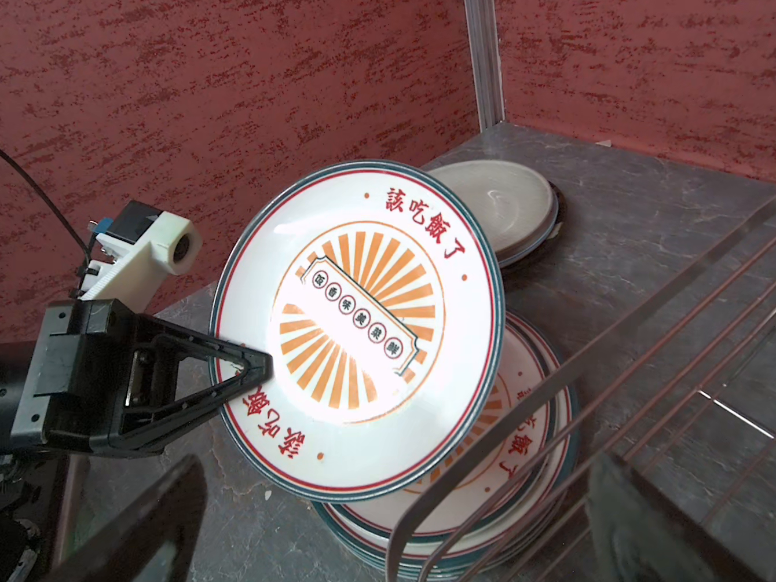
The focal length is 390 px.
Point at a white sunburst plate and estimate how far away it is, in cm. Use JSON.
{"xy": [361, 281], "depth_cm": 23.7}
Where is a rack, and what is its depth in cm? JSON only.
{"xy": [766, 387], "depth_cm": 26.2}
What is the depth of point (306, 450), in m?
0.21
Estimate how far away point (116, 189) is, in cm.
50.8
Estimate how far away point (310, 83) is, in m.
0.58
